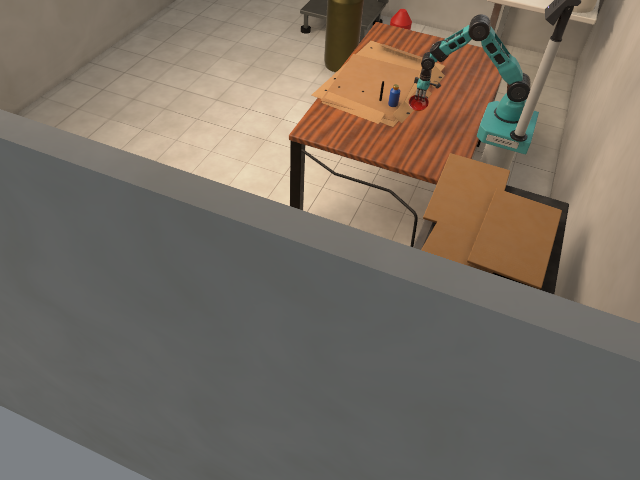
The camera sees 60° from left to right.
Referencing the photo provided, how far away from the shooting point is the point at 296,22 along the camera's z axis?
5481 millimetres

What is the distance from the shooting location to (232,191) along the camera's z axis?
38.21 inches

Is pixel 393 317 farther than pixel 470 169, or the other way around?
pixel 470 169

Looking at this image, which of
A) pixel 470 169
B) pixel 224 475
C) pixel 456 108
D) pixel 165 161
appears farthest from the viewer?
pixel 165 161

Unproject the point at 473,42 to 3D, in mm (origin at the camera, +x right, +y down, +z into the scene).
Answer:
(1499, -1929, 5376)

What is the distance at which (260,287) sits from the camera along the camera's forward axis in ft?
3.397

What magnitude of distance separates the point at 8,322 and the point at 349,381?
1.235 m

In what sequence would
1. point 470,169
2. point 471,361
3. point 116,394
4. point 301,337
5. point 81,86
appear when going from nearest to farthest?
point 471,361
point 301,337
point 116,394
point 470,169
point 81,86

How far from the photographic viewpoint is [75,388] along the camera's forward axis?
198.3 centimetres

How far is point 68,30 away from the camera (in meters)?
4.487

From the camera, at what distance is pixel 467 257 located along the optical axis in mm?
2115

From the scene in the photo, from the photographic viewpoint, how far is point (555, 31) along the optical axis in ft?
7.989

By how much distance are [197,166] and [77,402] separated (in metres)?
2.185

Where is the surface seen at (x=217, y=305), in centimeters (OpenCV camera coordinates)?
(-21.4, 13.7, 114.9)

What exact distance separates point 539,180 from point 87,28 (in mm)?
3883

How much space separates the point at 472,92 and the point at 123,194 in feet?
9.441

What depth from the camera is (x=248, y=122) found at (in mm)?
4339

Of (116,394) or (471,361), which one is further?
(116,394)

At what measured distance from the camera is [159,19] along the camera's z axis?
17.689 ft

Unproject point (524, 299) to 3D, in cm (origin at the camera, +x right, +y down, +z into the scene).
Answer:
(31.2, 9.1, 84.0)

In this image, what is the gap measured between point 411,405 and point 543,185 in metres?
3.304

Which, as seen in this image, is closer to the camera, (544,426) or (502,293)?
(502,293)

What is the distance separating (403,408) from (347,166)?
3.035 m
